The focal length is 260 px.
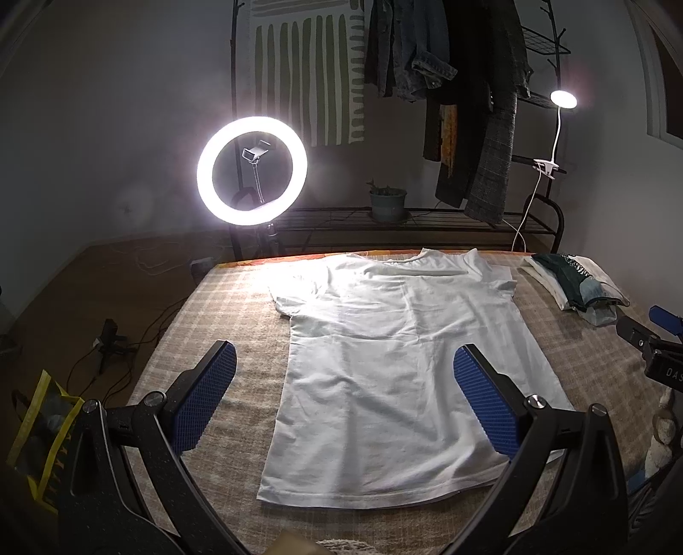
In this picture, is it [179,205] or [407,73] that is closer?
[407,73]

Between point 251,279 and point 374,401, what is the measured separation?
1.208 ft

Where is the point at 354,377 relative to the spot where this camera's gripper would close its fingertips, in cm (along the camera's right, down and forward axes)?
(1.7, 10.4, 19.5)

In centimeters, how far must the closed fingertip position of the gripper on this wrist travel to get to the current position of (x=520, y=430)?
9.4

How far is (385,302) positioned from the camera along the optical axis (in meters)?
0.460

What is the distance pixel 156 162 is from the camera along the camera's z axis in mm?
1093

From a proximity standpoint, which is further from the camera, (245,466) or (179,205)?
(179,205)

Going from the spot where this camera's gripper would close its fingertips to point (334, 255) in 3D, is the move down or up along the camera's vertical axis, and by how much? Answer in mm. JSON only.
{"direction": "up", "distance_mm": 69}

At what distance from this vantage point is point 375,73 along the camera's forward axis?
841mm

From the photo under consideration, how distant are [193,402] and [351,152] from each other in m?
1.444

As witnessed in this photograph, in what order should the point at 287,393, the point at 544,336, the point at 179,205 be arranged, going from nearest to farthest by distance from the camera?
the point at 287,393
the point at 544,336
the point at 179,205

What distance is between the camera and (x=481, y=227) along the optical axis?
1056 millimetres

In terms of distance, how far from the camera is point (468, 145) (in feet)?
2.581

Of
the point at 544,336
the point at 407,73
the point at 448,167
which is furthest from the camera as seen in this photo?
the point at 448,167

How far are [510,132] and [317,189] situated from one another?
1074 mm

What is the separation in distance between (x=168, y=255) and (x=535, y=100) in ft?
6.572

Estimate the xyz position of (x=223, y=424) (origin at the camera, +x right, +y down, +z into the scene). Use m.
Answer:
(-0.147, 0.191, 0.264)

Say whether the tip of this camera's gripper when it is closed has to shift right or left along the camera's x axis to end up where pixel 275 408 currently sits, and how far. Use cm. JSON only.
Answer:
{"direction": "left", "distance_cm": 8.2}

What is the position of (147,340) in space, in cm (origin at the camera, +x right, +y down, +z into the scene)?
(-72.1, 26.1, 76.0)

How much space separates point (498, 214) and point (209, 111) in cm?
124.9

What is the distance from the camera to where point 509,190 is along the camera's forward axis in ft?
4.634

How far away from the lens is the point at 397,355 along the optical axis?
350 millimetres

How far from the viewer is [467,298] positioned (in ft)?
1.498

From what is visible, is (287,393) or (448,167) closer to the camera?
(287,393)

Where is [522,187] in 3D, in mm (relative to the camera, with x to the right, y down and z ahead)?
(1197, -550, 1382)

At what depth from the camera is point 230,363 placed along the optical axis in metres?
0.099

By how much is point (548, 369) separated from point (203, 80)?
4.845 feet
